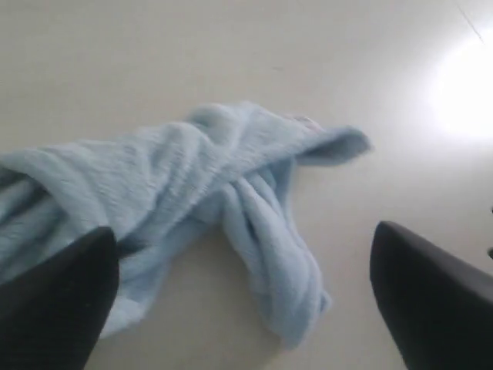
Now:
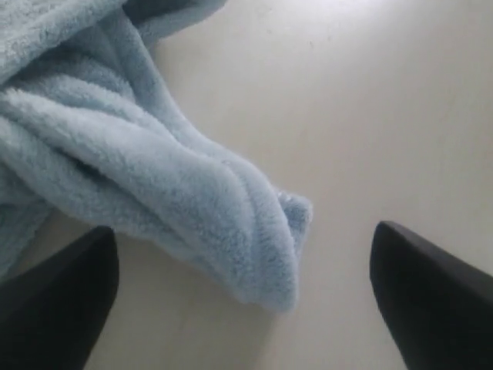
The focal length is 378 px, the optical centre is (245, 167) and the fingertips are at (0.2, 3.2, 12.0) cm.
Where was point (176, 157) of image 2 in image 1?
[288, 243]
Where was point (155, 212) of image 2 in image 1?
[267, 264]
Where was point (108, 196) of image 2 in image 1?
[251, 244]
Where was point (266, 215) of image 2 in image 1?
[311, 294]
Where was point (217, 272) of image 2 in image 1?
[271, 309]
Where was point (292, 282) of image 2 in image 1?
[305, 334]
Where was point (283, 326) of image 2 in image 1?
[285, 356]
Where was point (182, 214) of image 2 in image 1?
[279, 272]
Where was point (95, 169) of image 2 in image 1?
[253, 230]
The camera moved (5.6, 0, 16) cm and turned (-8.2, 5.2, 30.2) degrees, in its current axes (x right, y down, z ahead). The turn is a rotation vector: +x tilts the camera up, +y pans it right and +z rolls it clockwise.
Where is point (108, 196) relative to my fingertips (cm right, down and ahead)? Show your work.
Match in image 1: (251, 244)
Lens distortion: small
Without the rotation = (251, 244) rotated by (8.2, -5.2, -30.2) degrees = (242, 187)
Disparity in x = 242 - 108 = 134 px
Pixels from centre = 242 - 245 = -3 px
Depth = (focal length · move right - pixels from centre · move ahead) / disparity = (378 · 5.6 - (-3) · 16) / 134 = (2116.8 - (-48)) / 134 = 2164.8 / 134 = 16.2 cm
Right of the camera = (x - centre x) · depth / focal length = (108 - 245) · 16.2 / 378 = -5.9 cm
Down from the camera = (y - centre y) · depth / focal length = (196 - 167) · 16.2 / 378 = 1.2 cm
From the fingertips = (right, down, depth) - fingertips = (-5.9, 1.2, 16.2) - (0.2, 3.2, 12.0) = (-6.1, -2.0, 4.2) cm
Would closing now pinch that exact spot? no
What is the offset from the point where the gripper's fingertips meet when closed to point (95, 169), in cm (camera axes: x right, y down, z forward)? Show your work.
Match in image 1: (253, 230)
Lens distortion: small
Without the rotation = (253, 230) rotated by (8.2, -5.2, -30.2) degrees = (237, 174)
Disparity in x = 237 - 95 = 142 px
Pixels from centre = 237 - 245 = -8 px
Depth = (focal length · move right - pixels from centre · move ahead) / disparity = (378 · 5.6 - (-8) · 16) / 142 = (2116.8 - (-128)) / 142 = 2244.8 / 142 = 15.8 cm
Right of the camera = (x - centre x) · depth / focal length = (95 - 245) · 15.8 / 378 = -6.3 cm
Down from the camera = (y - centre y) · depth / focal length = (169 - 167) · 15.8 / 378 = 0.1 cm
From the fingertips = (right, down, depth) - fingertips = (-6.3, 0.1, 15.8) - (0.2, 3.2, 12.0) = (-6.5, -3.1, 3.8) cm
Would closing now pinch that exact spot? no
